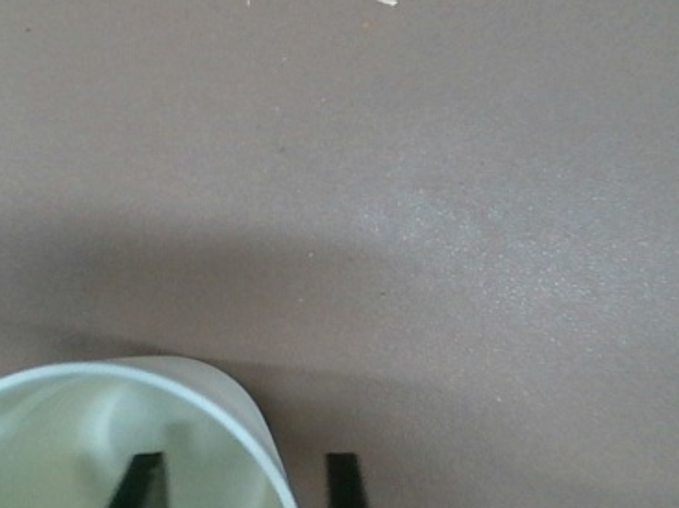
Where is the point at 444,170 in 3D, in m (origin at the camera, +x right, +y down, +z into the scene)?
(0.029, -0.023, 0.201)

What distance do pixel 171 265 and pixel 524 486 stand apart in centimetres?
11.5

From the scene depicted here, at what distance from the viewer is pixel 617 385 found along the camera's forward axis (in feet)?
0.66

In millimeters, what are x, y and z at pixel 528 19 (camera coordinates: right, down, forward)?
(53, -66, 203)

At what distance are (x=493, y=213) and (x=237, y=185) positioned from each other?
0.235 ft

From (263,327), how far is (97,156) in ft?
0.22

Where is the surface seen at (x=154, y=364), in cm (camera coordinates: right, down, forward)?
(-4.4, 2.6, 16.8)

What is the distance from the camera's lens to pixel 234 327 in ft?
0.66

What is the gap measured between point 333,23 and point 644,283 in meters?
0.11

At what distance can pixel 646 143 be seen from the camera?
0.665 feet

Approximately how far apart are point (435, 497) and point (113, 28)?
0.16 meters

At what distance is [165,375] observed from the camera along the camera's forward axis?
0.473 ft

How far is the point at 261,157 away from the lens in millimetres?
200

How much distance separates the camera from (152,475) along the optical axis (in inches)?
5.79

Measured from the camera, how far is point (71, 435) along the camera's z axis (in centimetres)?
18.5

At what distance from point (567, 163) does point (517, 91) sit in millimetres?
24

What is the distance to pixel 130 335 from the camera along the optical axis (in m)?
0.20

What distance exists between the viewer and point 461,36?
202 mm
